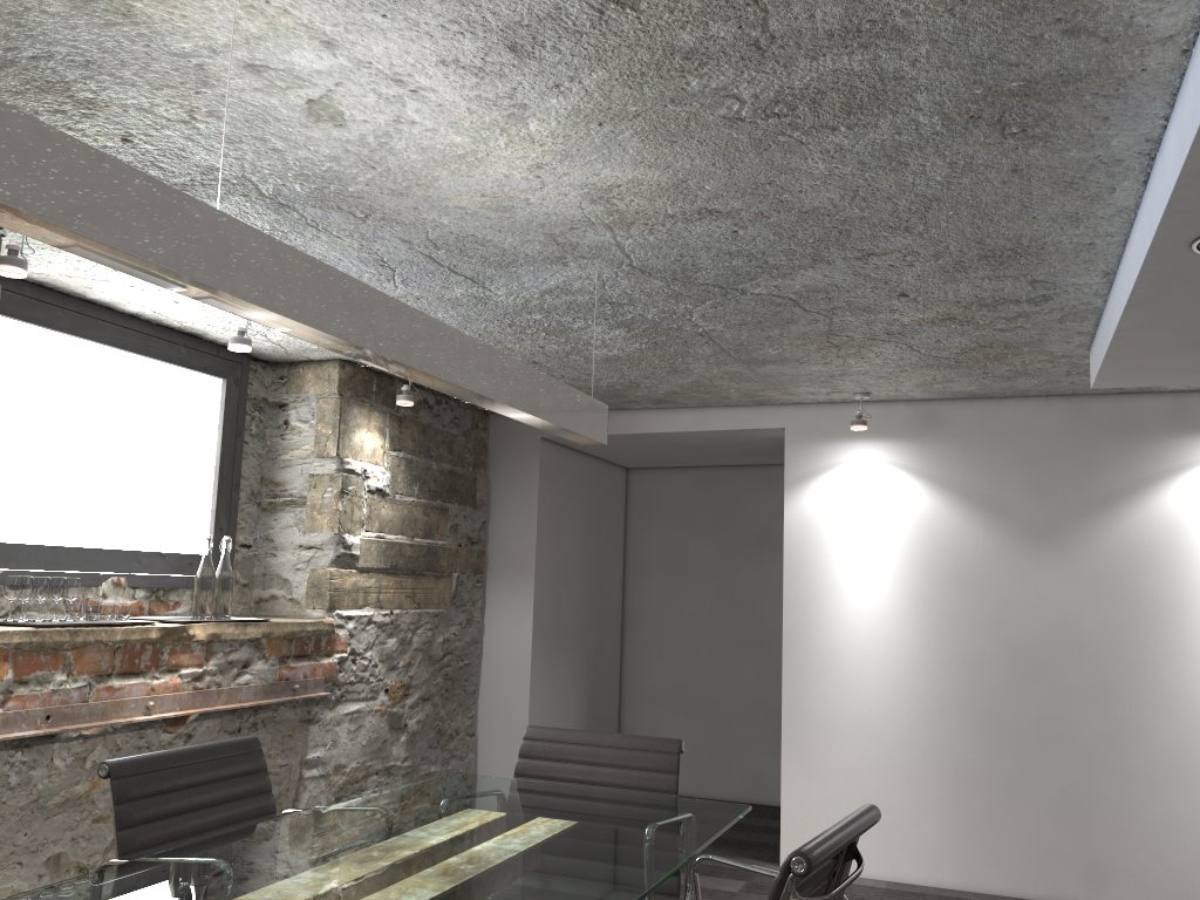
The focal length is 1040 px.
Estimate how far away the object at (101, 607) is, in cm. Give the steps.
Edge pixels: (66, 609), (130, 609)
Real size ≈ 20.2 cm
Size in pixels = 130 − 66 = 64 px
Depth = focal length × real size ÷ size in pixels = 1040 × 20.2 ÷ 64 = 328.2 cm
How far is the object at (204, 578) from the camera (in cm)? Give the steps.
Edge pixels: (208, 536), (202, 619)
Real size ≈ 29.3 cm
Size in pixels = √((208 − 202)² + (619 − 536)²) = 83 px
Depth = focal length × real size ÷ size in pixels = 1040 × 29.3 ÷ 83 = 367.1 cm
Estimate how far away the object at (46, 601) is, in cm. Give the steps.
Edge pixels: (0, 603), (82, 603)
Real size ≈ 24.5 cm
Size in pixels = 82 − 0 = 82 px
Depth = focal length × real size ÷ size in pixels = 1040 × 24.5 ÷ 82 = 310.7 cm
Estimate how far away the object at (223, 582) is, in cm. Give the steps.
Edge pixels: (228, 535), (221, 619)
Real size ≈ 30.4 cm
Size in pixels = √((228 − 221)² + (619 − 535)²) = 84 px
Depth = focal length × real size ÷ size in pixels = 1040 × 30.4 ÷ 84 = 376.4 cm
